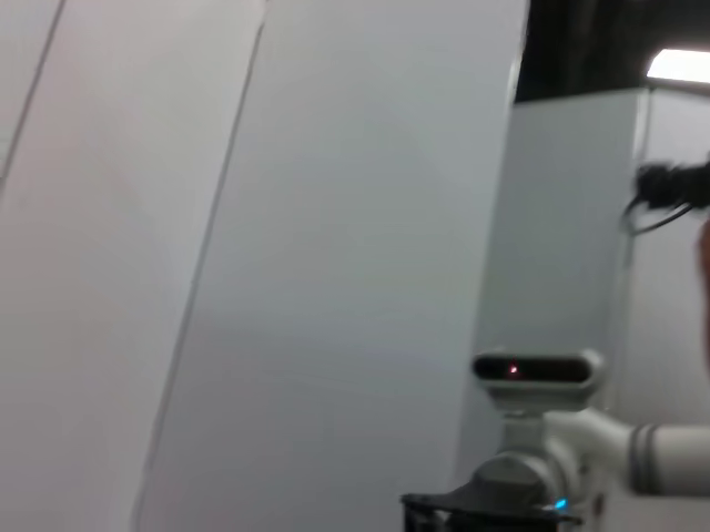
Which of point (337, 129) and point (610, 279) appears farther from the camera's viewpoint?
point (610, 279)

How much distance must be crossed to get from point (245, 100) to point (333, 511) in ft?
1.949

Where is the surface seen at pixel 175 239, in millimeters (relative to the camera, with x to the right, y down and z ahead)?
(-227, -39, 896)

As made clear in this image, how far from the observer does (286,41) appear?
1.028 m

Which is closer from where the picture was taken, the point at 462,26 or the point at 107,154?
the point at 107,154

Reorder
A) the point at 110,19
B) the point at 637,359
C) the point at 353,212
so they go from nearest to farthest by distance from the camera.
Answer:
the point at 110,19, the point at 353,212, the point at 637,359

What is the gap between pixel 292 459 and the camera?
2.886 ft

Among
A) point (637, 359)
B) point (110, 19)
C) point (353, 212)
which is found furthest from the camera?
point (637, 359)

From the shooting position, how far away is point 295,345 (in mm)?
917

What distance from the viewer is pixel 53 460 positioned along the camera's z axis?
2.356ft

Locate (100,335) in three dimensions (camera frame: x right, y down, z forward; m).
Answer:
(-0.278, 0.074, 0.766)

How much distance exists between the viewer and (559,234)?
138.5cm

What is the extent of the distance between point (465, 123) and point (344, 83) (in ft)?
0.619

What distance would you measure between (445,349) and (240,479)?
1.038 ft

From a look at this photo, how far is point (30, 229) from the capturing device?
2.093 ft

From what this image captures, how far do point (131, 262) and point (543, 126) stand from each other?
0.988m

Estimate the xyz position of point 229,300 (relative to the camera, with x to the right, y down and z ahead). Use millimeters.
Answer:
(-166, 44, 945)

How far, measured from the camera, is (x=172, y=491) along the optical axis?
0.894 metres

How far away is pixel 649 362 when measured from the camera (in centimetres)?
130.1

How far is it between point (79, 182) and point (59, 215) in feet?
0.139

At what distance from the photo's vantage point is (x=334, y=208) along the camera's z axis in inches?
37.59

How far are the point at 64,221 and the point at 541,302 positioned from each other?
95.9 centimetres
